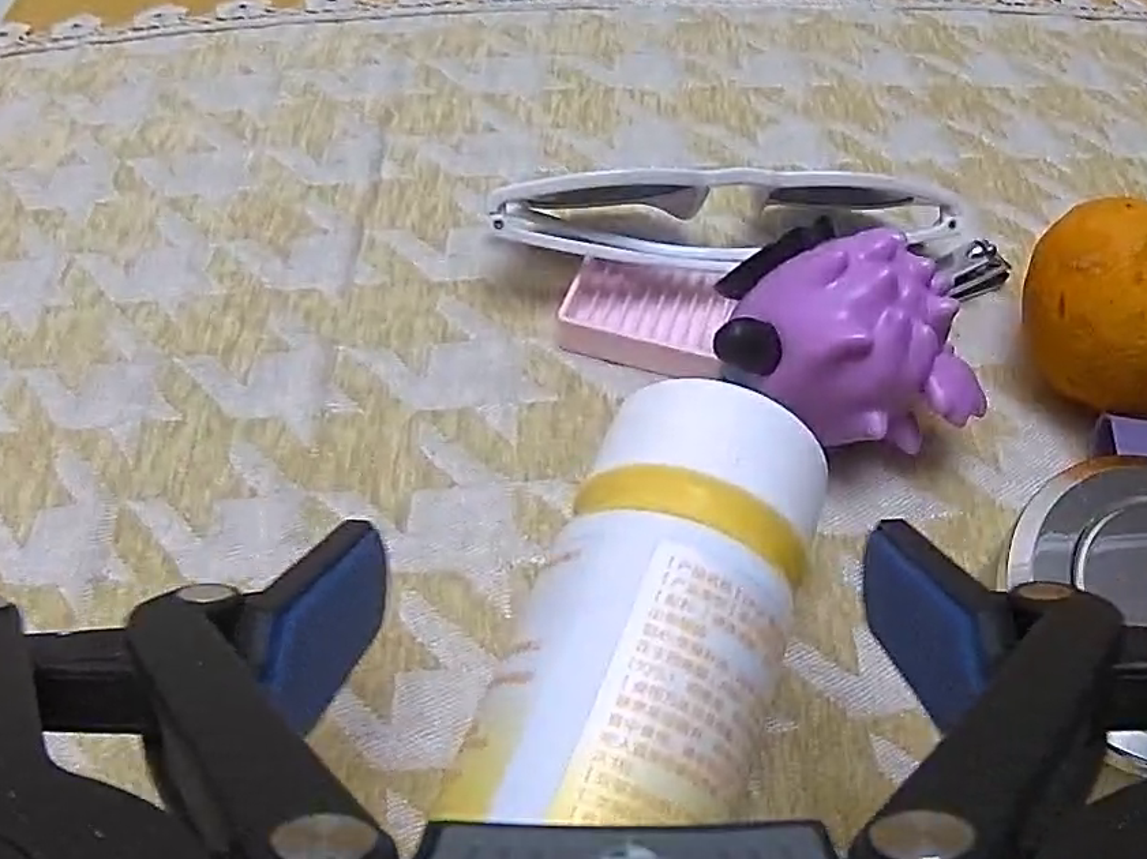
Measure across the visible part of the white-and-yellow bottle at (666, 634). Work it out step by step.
True span ≈ 4.3 cm
Opposite edges: (538, 579), (776, 681)
Span in pixels = √((776 − 538)² + (681 − 579)²) = 259 px
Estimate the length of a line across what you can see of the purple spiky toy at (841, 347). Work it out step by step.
True span ≈ 4.9 cm
Opposite edges: (805, 228), (870, 443)
Span in pixels = √((870 − 805)² + (443 − 228)²) = 225 px
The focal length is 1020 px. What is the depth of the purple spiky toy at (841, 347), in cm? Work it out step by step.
Depth = focal length × true span / span in pixels = 1020 × 4.9 / 225 = 22.2 cm
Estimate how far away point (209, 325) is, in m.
0.25
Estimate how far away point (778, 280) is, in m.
0.22
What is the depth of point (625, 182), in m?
0.25
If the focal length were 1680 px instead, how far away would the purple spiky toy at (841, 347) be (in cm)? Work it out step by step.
Depth = focal length × true span / span in pixels = 1680 × 4.9 / 225 = 36.6 cm
